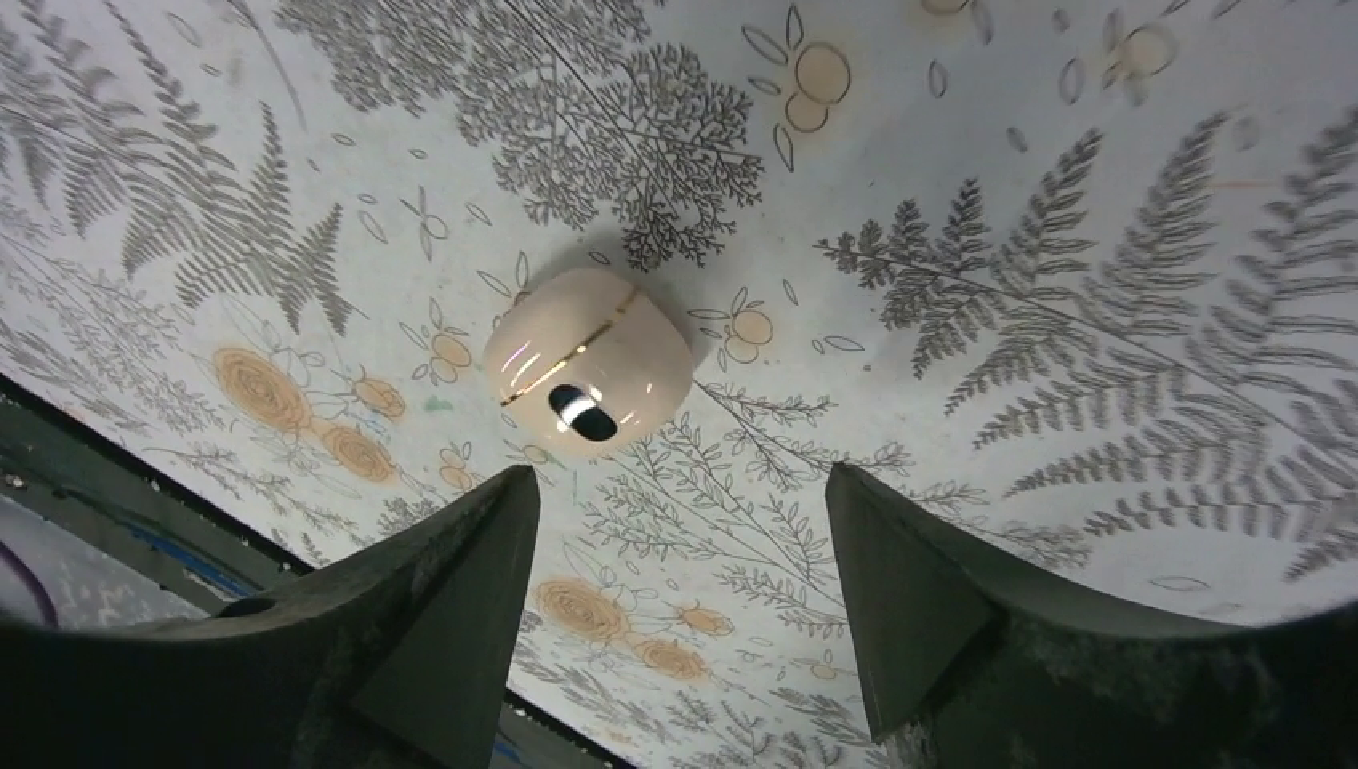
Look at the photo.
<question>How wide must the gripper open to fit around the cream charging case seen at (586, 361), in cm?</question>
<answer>4.6cm</answer>
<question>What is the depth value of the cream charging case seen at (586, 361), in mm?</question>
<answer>158mm</answer>
